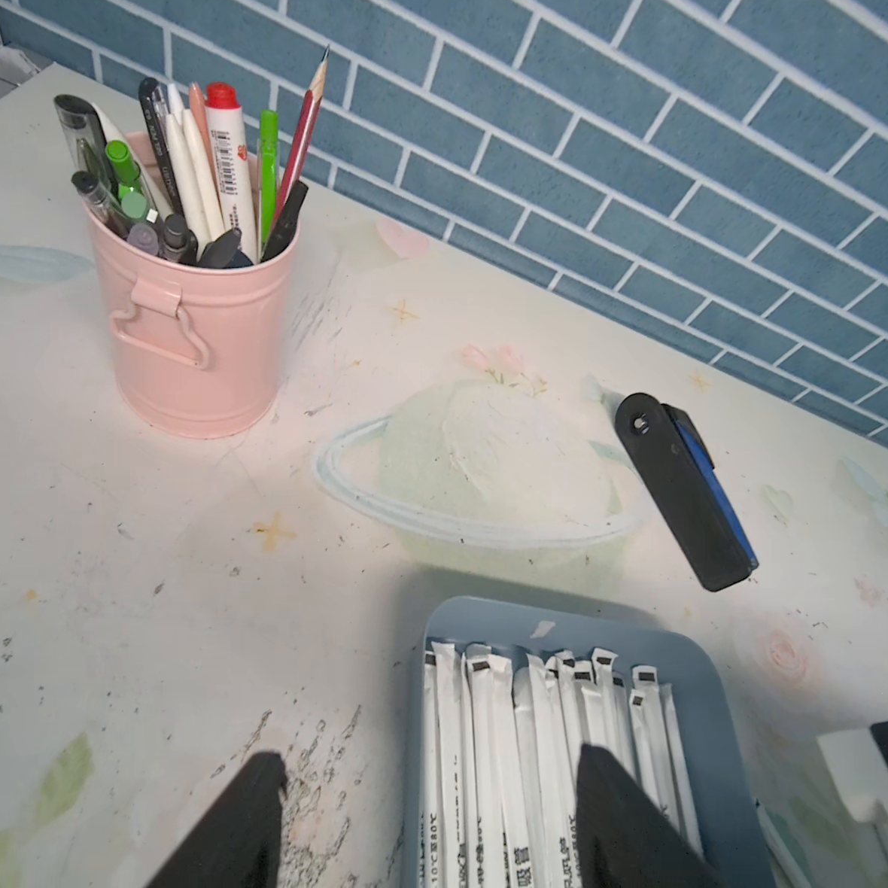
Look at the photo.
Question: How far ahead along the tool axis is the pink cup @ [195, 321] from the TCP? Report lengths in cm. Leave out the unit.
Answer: 17.3

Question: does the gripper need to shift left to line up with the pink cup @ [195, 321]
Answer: yes

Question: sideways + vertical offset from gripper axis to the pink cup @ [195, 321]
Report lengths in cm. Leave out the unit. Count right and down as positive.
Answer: (-10.6, -3.9)

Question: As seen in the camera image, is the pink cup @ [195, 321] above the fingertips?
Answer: yes

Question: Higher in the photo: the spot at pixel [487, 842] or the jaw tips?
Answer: the jaw tips

